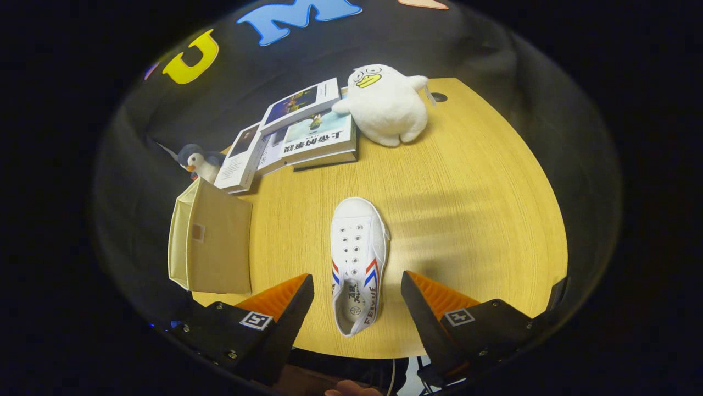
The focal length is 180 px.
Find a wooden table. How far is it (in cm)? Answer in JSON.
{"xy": [467, 209], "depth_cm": 26.3}
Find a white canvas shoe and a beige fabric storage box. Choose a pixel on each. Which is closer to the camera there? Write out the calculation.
White canvas shoe: pixel (357, 263), depth ≈ 23.6 cm
Beige fabric storage box: pixel (211, 245), depth ≈ 27.4 cm
Compare the depths: 23.6 < 27.4
Closer: white canvas shoe
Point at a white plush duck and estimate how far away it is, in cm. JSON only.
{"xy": [384, 105], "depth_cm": 26.3}
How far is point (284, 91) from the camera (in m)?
0.524
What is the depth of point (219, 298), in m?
0.365
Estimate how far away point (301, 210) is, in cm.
37.2
